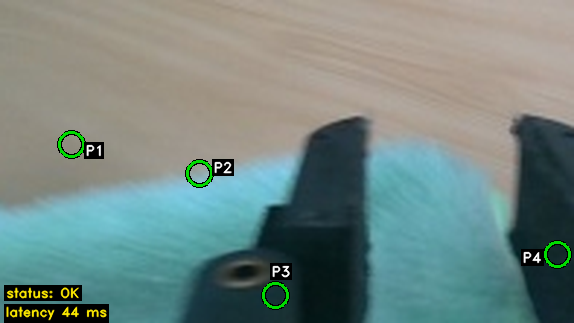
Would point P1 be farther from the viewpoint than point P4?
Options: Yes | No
Yes
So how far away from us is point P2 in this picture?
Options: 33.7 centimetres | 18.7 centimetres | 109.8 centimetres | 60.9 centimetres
33.7 centimetres
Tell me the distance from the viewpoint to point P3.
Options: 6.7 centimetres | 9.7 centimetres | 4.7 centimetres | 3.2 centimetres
6.7 centimetres
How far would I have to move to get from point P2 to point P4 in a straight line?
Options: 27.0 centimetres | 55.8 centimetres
27.0 centimetres
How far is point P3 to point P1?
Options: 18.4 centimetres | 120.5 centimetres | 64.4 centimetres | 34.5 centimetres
34.5 centimetres
